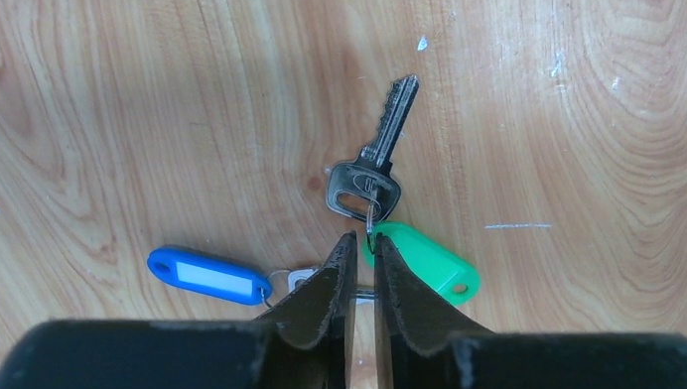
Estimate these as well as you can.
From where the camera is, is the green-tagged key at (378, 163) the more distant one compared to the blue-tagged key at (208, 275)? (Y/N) N.
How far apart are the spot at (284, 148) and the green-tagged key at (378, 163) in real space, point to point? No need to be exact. 3 cm.
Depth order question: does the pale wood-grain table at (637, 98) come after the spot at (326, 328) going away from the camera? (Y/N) Y.
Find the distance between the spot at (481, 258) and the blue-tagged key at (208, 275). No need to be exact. 10 cm.
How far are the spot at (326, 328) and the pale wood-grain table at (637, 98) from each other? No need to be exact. 12 cm.
